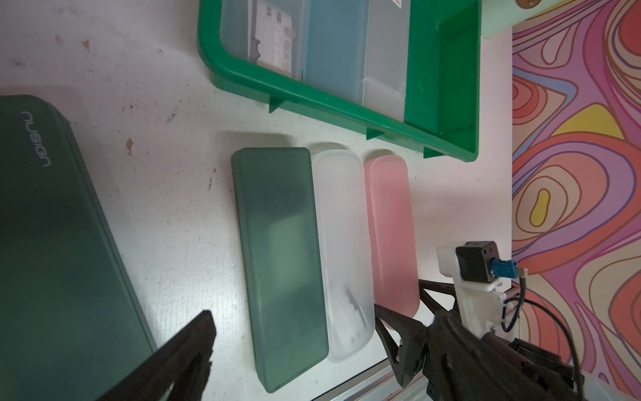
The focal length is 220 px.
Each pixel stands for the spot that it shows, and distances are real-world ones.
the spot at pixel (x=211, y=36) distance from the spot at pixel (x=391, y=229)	256 mm.
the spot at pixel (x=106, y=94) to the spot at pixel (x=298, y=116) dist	147 mm.
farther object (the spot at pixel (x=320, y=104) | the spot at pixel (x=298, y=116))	The spot at pixel (x=298, y=116).
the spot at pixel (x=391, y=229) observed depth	290 mm.
